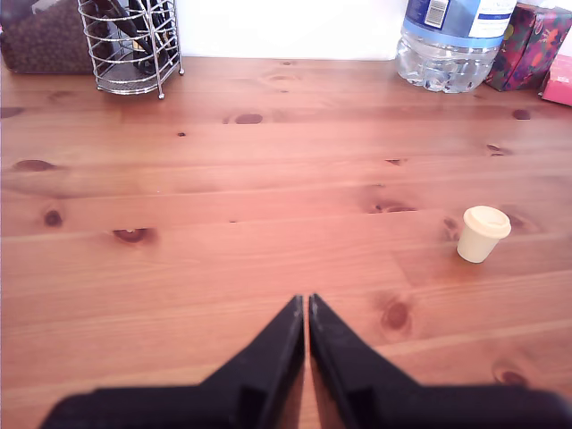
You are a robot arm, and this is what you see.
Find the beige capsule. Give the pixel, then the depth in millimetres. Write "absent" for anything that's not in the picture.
<483, 232>, 329 mm

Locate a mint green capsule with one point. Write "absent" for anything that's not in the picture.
absent

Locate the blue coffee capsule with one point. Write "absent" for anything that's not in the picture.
absent

